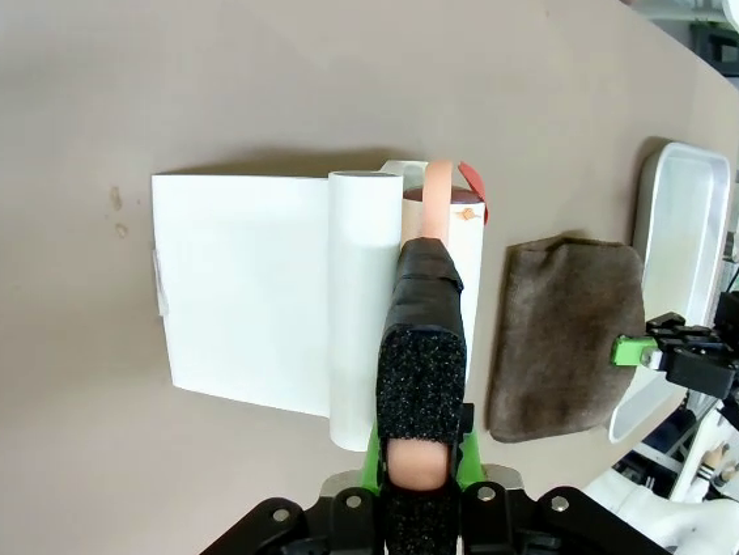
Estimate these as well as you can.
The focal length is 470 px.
### What's the camera's distance to the surface at (340,424)?
18.2 centimeters

### What's the camera's distance to the surface at (301,161)?
23.1 centimeters

### What's the camera's distance to the surface at (455,541)?
10.2 centimeters

### What's the camera's distance to the surface at (340,522)?
8.9 centimeters

### What's the camera's distance to the surface at (191,406)?
23.1 centimeters

